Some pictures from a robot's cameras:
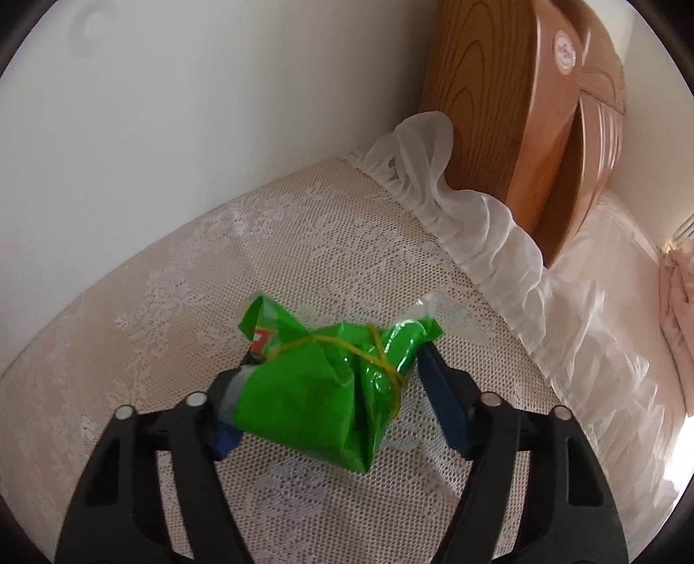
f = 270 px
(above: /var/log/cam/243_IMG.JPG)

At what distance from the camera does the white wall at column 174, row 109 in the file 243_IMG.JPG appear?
Roughly 114 mm.
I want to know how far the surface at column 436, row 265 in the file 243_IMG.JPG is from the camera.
Roughly 143 mm.
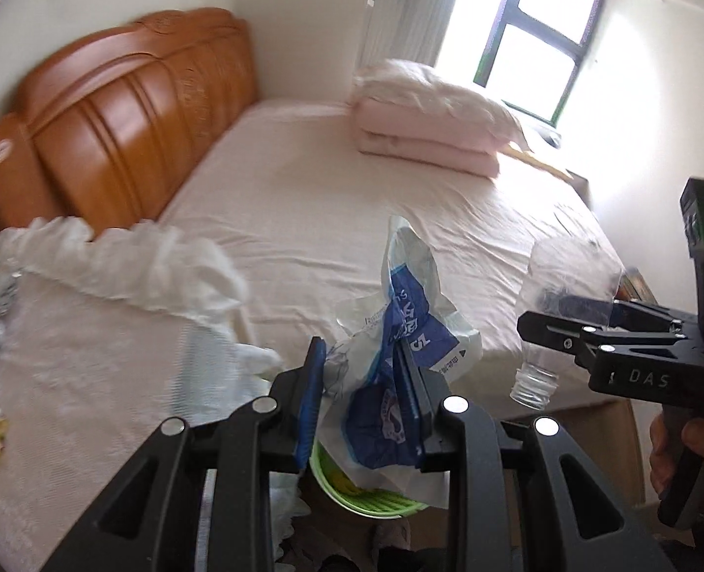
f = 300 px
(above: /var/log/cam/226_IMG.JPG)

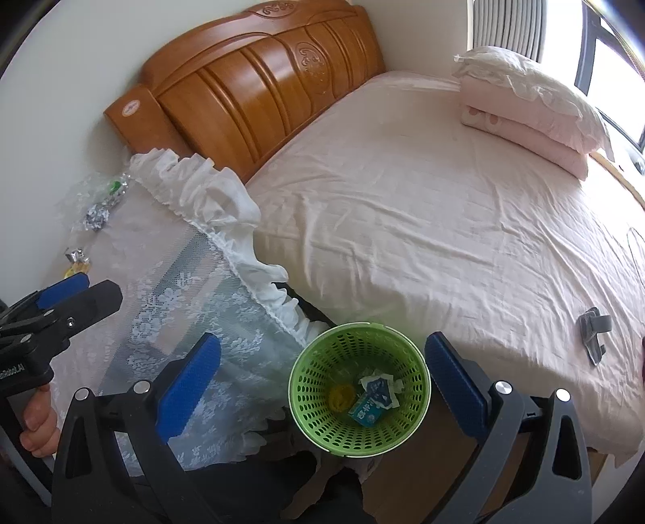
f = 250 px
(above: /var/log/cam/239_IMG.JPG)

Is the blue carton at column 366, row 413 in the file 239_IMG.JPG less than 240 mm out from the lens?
No.
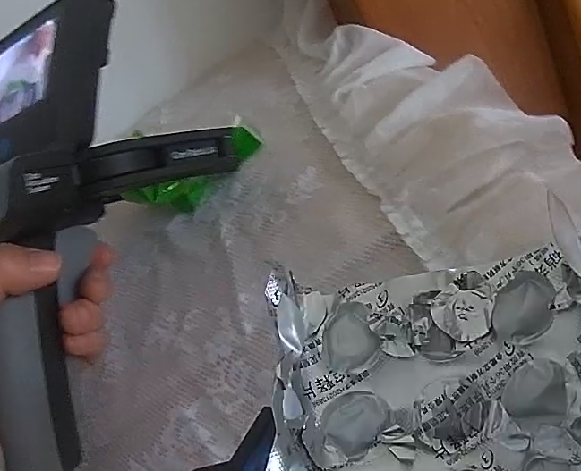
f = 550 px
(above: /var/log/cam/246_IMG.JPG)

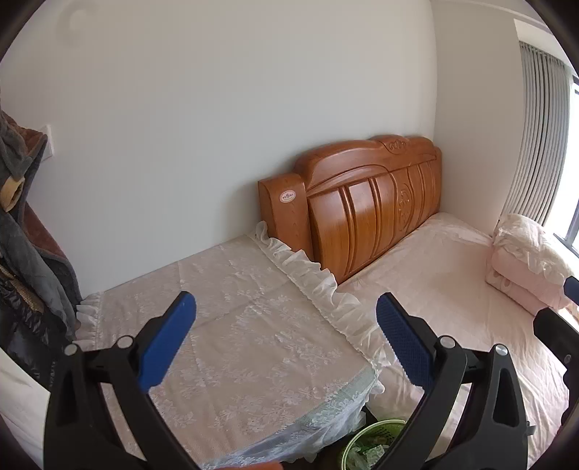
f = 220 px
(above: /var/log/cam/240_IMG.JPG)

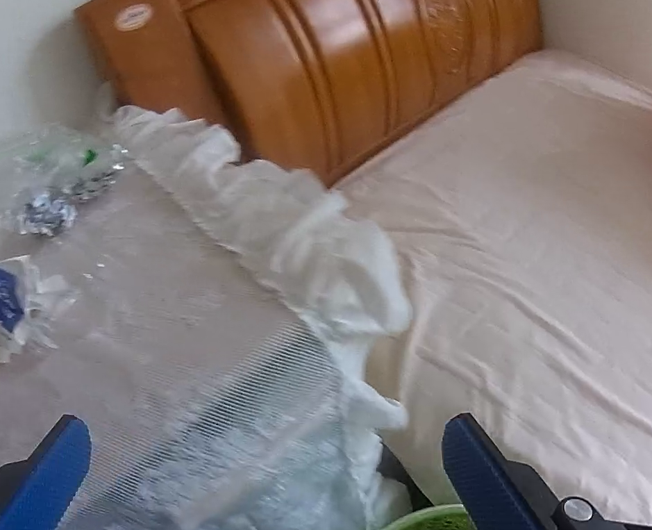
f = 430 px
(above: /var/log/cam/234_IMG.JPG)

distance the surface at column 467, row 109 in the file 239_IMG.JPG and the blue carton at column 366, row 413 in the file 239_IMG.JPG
Roughly 1143 mm.
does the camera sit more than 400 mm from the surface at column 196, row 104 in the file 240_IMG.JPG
Yes.
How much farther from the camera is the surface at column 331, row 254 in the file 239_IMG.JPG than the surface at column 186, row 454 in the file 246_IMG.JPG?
375 mm.
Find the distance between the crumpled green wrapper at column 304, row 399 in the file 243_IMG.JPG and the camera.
Roughly 75 mm.
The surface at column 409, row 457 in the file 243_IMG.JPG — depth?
Roughly 94 mm.
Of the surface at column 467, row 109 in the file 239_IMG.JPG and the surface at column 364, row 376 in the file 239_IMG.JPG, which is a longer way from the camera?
The surface at column 467, row 109 in the file 239_IMG.JPG.
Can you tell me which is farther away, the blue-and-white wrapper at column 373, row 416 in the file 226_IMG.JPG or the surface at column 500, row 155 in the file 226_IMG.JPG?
The surface at column 500, row 155 in the file 226_IMG.JPG.
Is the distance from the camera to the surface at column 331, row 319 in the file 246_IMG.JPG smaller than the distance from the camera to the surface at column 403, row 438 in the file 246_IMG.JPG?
No.
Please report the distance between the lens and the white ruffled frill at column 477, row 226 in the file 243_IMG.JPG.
Roughly 146 mm.
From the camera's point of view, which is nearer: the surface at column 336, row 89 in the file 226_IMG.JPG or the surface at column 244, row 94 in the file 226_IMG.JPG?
The surface at column 244, row 94 in the file 226_IMG.JPG.
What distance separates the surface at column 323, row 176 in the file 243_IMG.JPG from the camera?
Roughly 183 mm.
